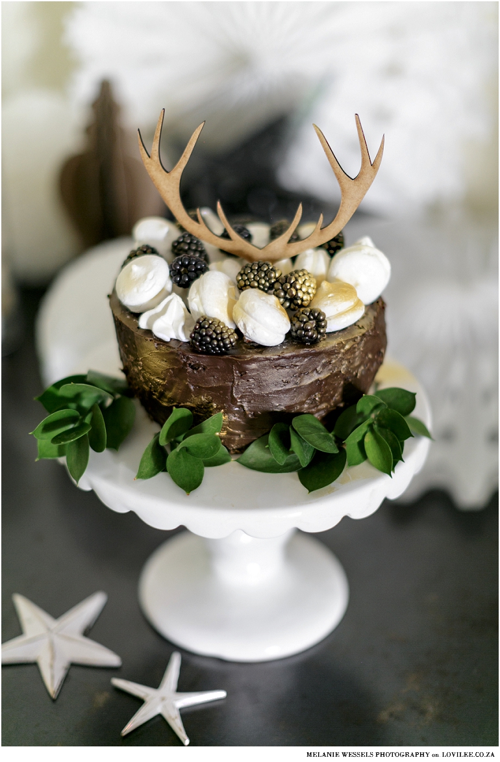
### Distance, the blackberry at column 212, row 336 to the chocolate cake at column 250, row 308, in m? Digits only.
0.028

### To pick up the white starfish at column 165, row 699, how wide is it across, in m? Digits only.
0.077

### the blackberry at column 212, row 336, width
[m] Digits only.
0.022

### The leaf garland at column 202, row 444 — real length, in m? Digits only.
0.246

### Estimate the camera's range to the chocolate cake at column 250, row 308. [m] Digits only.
0.572

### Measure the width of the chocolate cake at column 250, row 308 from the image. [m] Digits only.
0.194

